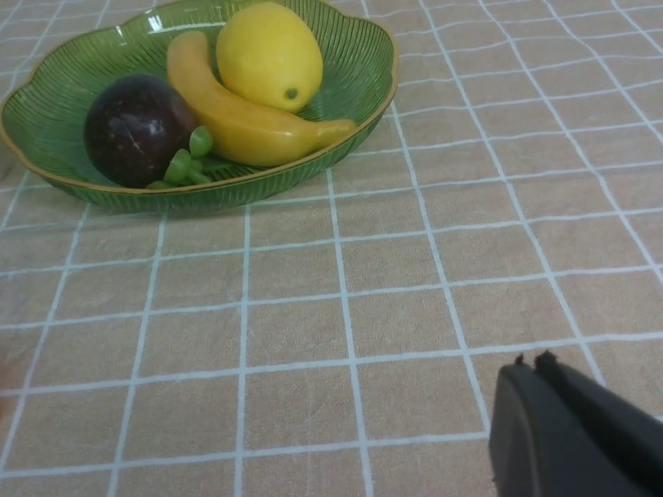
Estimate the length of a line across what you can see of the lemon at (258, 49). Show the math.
True size ≈ 7.0 cm
Endpoints: (220, 30), (321, 81)
Size in pixels = sqrt((321 - 220)^2 + (81 - 30)^2) = 113 px
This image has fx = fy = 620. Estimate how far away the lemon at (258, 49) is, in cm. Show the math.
Depth = focal length * true size / size in pixels = 620 * 7.0 / 113 = 38.4 cm
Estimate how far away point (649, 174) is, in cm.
33.8
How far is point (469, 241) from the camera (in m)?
0.315
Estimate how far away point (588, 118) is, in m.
0.382
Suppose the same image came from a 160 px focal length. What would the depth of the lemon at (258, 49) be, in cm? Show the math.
Depth = focal length * true size / size in pixels = 160 * 7.0 / 113 = 9.9 cm
